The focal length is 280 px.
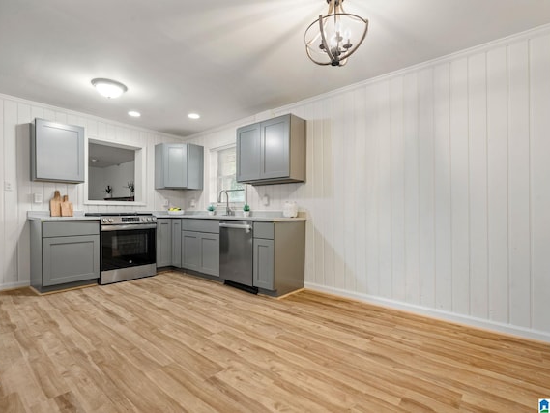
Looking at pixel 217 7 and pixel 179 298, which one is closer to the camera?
pixel 217 7

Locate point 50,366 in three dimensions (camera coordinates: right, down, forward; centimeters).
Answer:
(-140, 99, 172)

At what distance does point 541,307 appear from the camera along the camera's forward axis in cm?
221

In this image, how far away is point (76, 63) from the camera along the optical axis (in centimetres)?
265

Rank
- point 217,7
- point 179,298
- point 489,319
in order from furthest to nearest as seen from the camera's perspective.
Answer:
point 179,298 → point 489,319 → point 217,7

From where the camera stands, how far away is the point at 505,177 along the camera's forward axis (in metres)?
2.36

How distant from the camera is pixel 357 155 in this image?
318cm

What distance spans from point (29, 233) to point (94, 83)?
2.11 meters

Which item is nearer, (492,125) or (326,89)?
(492,125)

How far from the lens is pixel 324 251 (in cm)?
343

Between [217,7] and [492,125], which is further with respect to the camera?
[492,125]

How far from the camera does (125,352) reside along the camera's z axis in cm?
191

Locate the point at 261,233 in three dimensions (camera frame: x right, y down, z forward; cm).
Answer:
(-16, 31, 328)

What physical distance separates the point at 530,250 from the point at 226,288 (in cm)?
297

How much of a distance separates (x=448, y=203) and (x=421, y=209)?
0.72ft

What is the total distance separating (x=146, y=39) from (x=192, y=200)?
10.8 feet

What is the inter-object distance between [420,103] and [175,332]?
3007 millimetres

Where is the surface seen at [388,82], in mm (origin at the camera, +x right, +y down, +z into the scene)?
(1162, -1278, 2973)

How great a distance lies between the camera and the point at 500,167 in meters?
2.37

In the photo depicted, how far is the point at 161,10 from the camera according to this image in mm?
1989

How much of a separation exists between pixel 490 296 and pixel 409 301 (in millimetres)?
648

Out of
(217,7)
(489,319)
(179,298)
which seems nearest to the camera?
(217,7)

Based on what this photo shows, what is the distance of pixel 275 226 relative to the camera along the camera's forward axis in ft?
10.5
